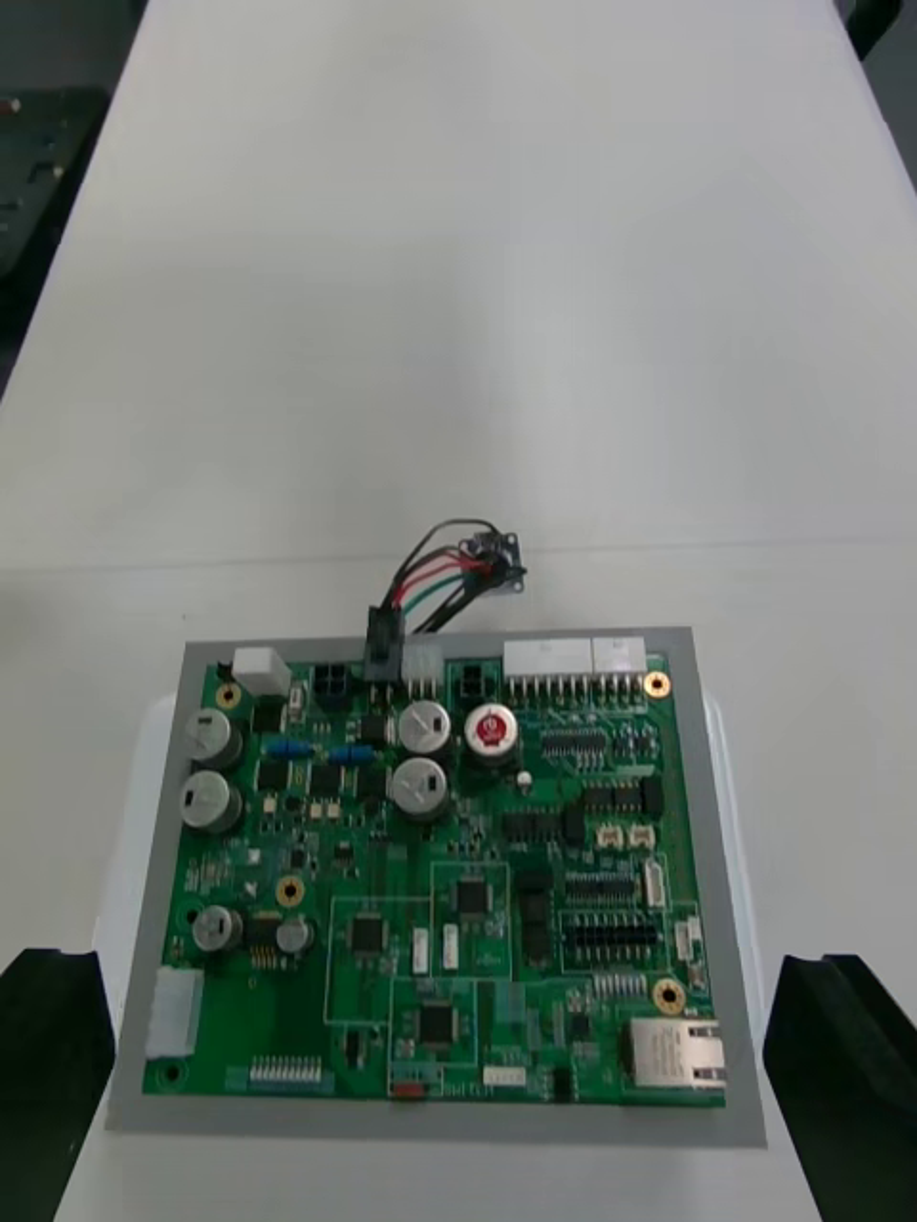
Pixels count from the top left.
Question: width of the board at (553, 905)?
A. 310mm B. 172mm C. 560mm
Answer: B.

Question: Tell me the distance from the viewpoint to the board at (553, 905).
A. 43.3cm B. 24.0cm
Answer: B.

